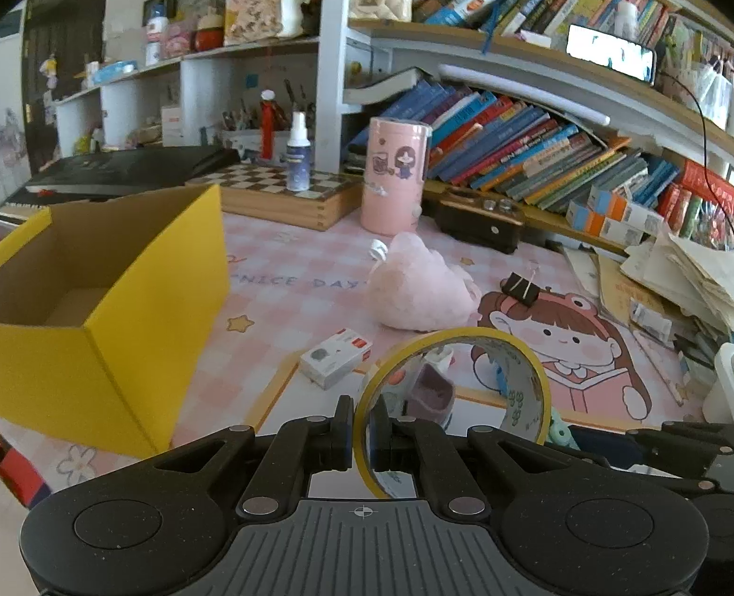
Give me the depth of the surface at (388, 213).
47 cm

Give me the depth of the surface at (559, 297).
40 cm

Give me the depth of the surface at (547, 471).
6 cm

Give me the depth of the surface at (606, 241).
50 cm

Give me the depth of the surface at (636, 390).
27 cm

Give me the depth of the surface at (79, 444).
18 cm

